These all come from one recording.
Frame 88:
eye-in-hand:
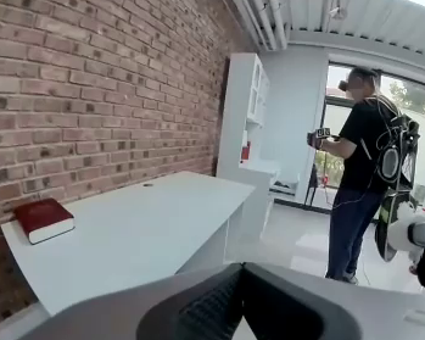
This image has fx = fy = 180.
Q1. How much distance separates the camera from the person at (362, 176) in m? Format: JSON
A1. {"estimate_m": 0.86}

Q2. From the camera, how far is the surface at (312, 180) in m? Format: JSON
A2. {"estimate_m": 2.93}

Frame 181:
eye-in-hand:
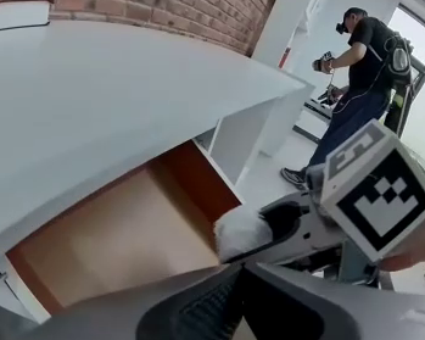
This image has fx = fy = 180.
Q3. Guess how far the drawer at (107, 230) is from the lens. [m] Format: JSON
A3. {"estimate_m": 0.25}

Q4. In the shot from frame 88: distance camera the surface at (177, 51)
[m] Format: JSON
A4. {"estimate_m": 1.15}

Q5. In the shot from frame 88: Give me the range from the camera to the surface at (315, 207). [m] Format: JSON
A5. {"estimate_m": 2.86}

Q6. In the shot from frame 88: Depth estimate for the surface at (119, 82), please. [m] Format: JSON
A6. {"estimate_m": 0.84}

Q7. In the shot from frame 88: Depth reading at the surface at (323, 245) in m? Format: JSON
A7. {"estimate_m": 1.86}

